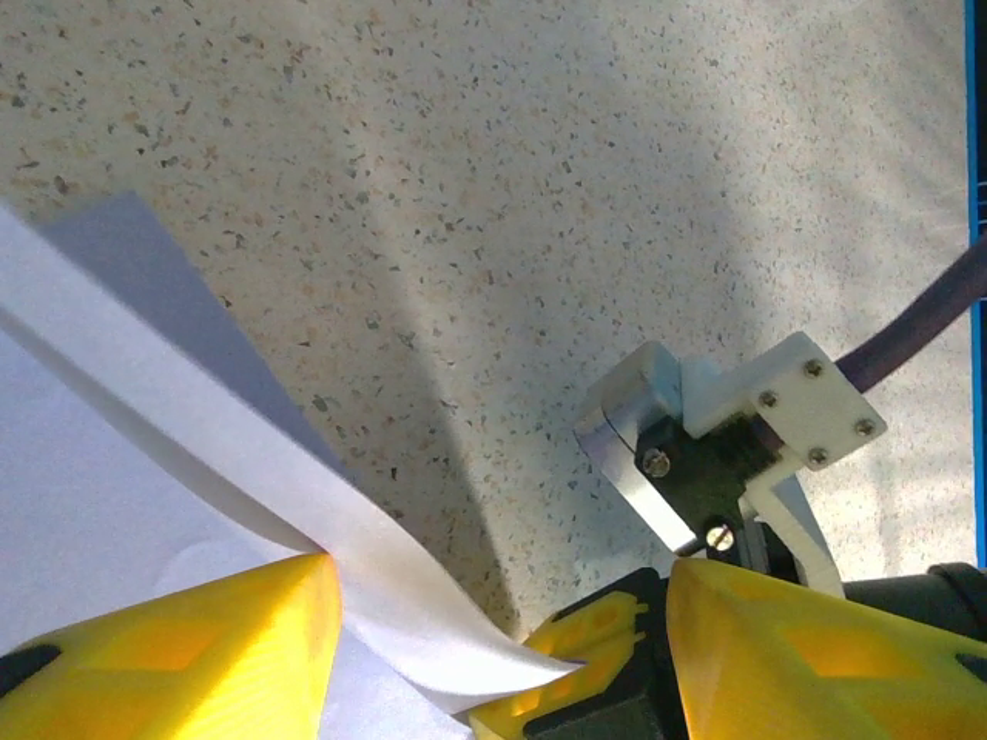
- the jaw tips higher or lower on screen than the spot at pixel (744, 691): higher
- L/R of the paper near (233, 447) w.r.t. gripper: left
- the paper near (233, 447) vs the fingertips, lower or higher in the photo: higher
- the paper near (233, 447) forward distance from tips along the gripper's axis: 4.6cm
